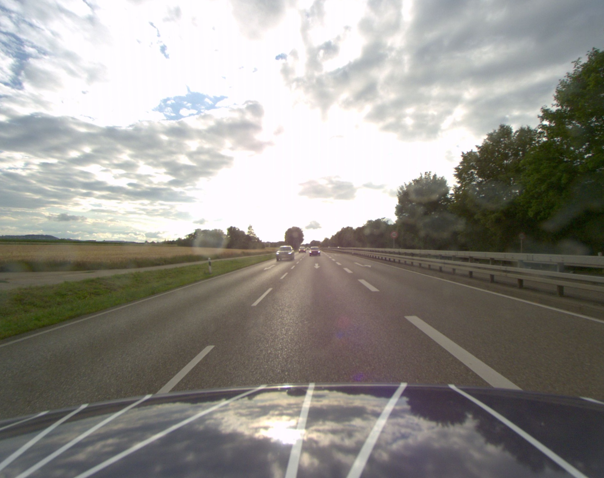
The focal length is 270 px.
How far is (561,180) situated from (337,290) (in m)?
16.1

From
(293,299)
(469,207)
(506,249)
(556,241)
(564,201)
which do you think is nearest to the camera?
(293,299)

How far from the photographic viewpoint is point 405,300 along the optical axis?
7.79m

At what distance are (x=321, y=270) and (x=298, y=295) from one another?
8351 millimetres

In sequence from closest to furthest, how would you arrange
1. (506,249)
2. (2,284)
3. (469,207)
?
(2,284) → (506,249) → (469,207)

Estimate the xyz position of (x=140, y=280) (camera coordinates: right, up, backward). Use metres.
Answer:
(-8.92, -2.30, -15.40)

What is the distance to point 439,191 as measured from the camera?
134ft

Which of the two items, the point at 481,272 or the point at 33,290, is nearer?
the point at 481,272

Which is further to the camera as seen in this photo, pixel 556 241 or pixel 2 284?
pixel 556 241

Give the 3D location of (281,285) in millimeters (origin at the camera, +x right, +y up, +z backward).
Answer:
(-856, -2012, -11662)

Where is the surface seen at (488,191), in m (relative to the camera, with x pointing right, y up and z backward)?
(17.91, 4.45, -25.43)

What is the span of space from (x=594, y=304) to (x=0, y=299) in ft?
56.7

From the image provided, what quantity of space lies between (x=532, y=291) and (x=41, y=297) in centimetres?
1676

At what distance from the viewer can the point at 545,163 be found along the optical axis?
657 inches

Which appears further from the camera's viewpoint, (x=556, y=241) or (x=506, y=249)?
(x=506, y=249)

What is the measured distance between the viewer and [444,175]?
43007 mm

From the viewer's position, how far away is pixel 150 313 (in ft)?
24.5

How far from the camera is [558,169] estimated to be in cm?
1588

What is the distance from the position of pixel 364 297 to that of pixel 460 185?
2704 centimetres

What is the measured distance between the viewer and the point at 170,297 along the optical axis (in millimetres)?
9773

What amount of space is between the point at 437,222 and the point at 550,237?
1814 centimetres

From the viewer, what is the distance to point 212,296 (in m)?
9.59

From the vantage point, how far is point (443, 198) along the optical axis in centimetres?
3903
